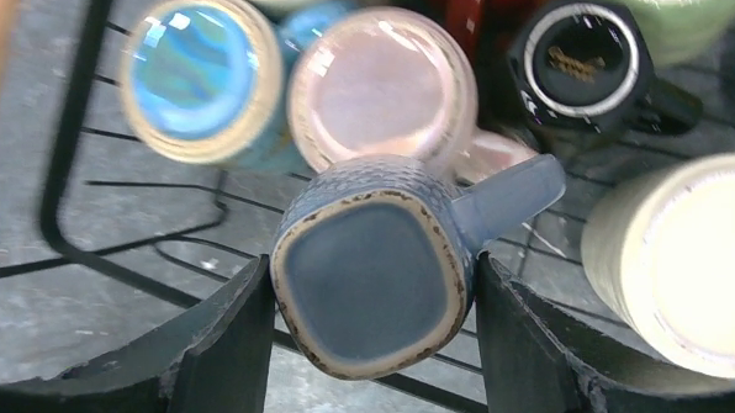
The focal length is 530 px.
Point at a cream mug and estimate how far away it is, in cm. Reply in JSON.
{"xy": [718, 254], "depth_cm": 23.5}
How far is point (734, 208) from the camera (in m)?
0.233
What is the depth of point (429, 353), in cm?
12.7
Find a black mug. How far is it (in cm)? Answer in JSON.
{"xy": [591, 91], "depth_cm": 22.6}
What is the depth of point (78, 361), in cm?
42.1
